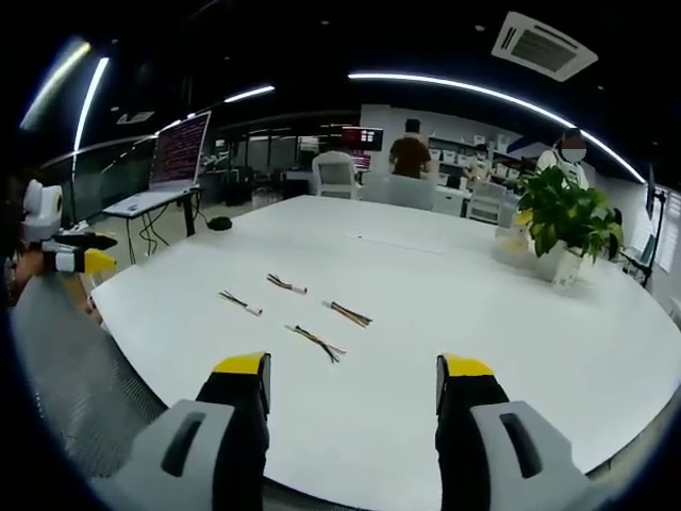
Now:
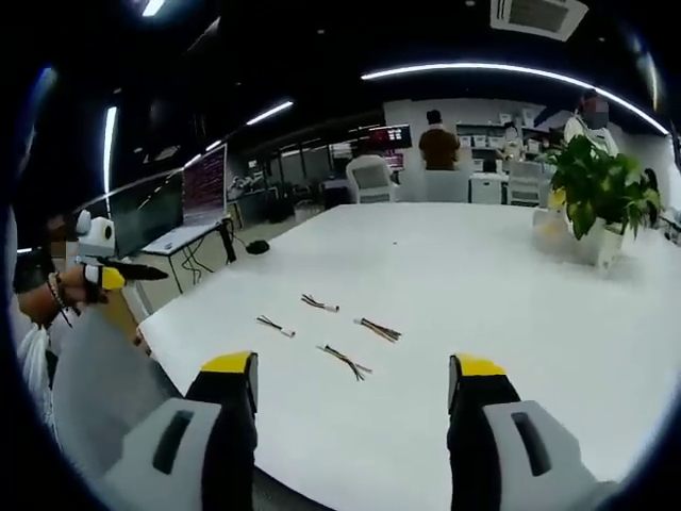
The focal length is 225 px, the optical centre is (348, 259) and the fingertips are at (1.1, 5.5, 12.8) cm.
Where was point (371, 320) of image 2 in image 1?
[341, 305]
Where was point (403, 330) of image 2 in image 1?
[374, 317]
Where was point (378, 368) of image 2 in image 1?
[351, 351]
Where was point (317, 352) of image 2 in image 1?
[286, 332]
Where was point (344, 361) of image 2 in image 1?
[316, 342]
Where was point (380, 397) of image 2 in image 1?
[355, 380]
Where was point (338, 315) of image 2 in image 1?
[307, 297]
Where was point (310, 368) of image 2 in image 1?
[279, 348]
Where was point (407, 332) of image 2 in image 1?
[377, 319]
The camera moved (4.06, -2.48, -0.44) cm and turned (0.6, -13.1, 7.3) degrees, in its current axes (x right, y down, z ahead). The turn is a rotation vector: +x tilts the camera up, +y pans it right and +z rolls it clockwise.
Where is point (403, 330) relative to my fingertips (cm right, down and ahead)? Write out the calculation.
Same point in image 1: (374, 317)
Lens distortion: too large to triangulate
Depth ≈ 31.2 cm
Right of the camera ≈ 8.0 cm
Down from the camera ≈ 10.5 cm
From the fingertips = (right, down, depth) − fingertips = (8.0, 10.5, 31.2) − (1.1, 5.5, 12.8) = (6.9, 5.0, 18.4) cm
Between the fingers? no
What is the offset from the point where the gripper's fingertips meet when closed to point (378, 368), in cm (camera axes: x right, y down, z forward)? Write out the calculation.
Same point in image 1: (351, 351)
Lens distortion: small
With the camera's turn undone = (351, 351) rotated by (-0.6, 13.1, -7.3) degrees = (416, 353)
Parallax in x = 416 − 378 = 38 px
Pixels from centre = 416 − 348 = 68 px
Depth = (focal length × move right − pixels from centre × move ahead) ÷ parallax = (225 × 4.06 − 68 × (-0.44)) ÷ 38 = (913.5 − (-29.92)) ÷ 38 = 943.42 ÷ 38 = 24.8 cm
Right of the camera ≈ 3.5 cm
Down from the camera ≈ 13.3 cm
From the fingertips = (right, down, depth) − fingertips = (3.5, 13.3, 24.8) − (1.1, 5.5, 12.8) = (2.4, 7.8, 12.0) cm
Between the fingers? no
